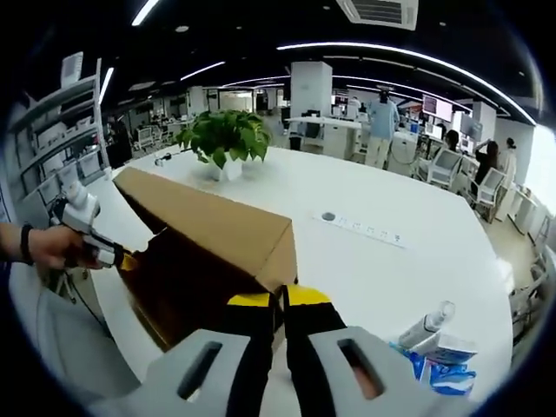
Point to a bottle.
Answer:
(426, 327)

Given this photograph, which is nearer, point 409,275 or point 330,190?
point 409,275

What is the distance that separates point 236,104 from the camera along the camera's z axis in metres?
5.56

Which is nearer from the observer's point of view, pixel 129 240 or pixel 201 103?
pixel 129 240

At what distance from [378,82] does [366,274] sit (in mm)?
6320

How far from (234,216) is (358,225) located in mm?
450

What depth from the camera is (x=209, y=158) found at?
2.153 feet

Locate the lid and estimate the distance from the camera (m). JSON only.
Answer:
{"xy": [217, 218], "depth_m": 0.105}

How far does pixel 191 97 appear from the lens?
16.154 feet

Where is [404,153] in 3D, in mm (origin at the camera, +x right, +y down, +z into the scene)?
(1870, -783, 2185)

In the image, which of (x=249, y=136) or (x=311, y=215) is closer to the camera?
(x=311, y=215)

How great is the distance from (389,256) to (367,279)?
9.9 cm

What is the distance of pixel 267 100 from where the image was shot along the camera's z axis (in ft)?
17.81

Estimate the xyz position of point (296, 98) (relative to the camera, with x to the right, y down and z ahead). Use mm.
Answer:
(517, -3095, 4632)

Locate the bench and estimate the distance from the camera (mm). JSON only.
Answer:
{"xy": [391, 261], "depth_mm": 355}

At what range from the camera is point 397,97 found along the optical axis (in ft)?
14.23

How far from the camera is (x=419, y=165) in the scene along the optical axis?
192.6cm

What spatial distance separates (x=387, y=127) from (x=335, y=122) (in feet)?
3.78

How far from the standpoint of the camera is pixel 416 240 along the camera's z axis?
40.5 centimetres

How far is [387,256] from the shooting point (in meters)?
0.37
